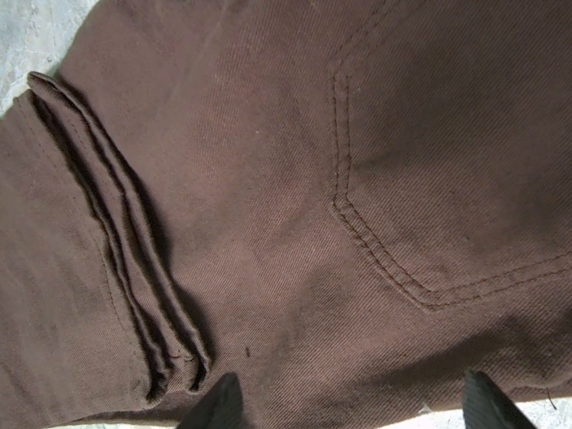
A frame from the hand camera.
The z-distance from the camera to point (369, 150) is 13.3 centimeters.
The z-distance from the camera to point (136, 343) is 24.0 centimeters.
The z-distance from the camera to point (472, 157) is 11.2 centimeters.
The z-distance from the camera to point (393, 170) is 12.8 centimeters.
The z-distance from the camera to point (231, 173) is 17.6 centimeters.
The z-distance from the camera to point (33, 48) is 27.3 centimeters.
